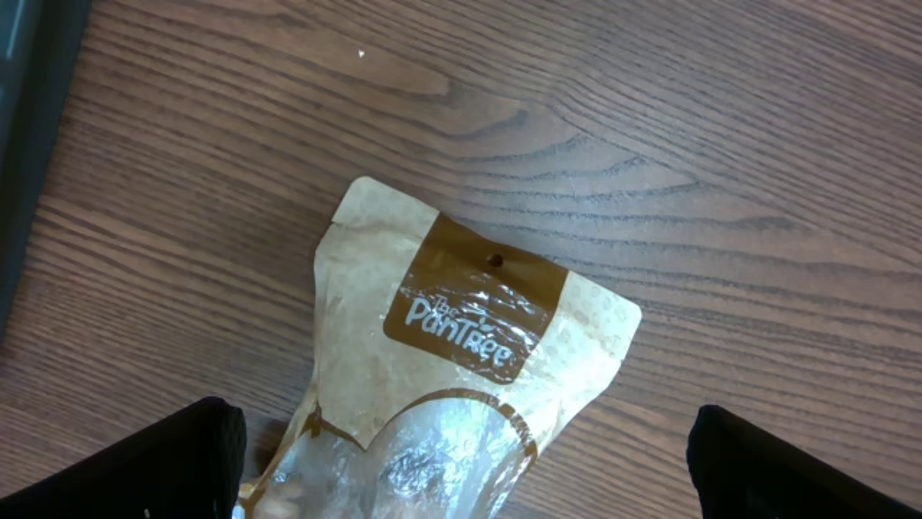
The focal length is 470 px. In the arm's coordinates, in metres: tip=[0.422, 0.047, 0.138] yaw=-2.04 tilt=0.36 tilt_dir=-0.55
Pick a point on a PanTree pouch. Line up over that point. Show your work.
PanTree pouch: at (471, 339)
Going straight down, the gripper lands at: (453, 309)
Gap right in the image ≈ 0.009 m
Gap up in the image ≈ -0.015 m
Image right, in the arm's axes = (cos(yaw), sin(yaw)) = (cos(-2.04), sin(-2.04)) = (-0.452, -0.892)
Image up, in the arm's axes = (-sin(yaw), cos(yaw)) = (0.892, -0.452)
Move = gap right × image right + gap up × image up = 0.009 × (-0.452, -0.892) + (-0.015) × (0.892, -0.452) = (-0.017, -0.001) m
Goal = tip + move = (0.422, 0.047) + (-0.017, -0.001) = (0.405, 0.046) m
Length of the move = √((-0.017)² + (-0.001)²) = 0.017 m
Lined up already (within 0.02 m)? 0.017 < 0.02, so yes
